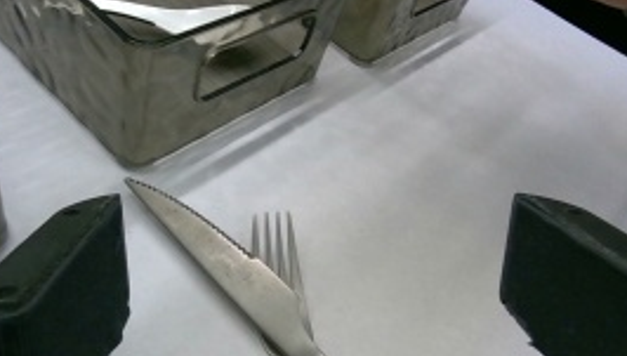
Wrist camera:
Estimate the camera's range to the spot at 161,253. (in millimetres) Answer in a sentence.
It's roughly 223 millimetres from the lens.
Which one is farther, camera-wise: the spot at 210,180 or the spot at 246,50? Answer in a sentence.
That's the spot at 246,50.
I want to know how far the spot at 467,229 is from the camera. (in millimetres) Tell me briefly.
Maybe 291 millimetres.
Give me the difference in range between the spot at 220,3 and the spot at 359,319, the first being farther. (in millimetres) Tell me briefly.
Something like 127 millimetres.
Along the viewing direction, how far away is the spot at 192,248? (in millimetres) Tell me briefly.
221 millimetres, roughly.
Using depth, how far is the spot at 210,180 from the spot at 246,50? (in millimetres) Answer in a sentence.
I'd say 111 millimetres.
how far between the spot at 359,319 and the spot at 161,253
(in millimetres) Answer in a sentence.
It comes to 94 millimetres.
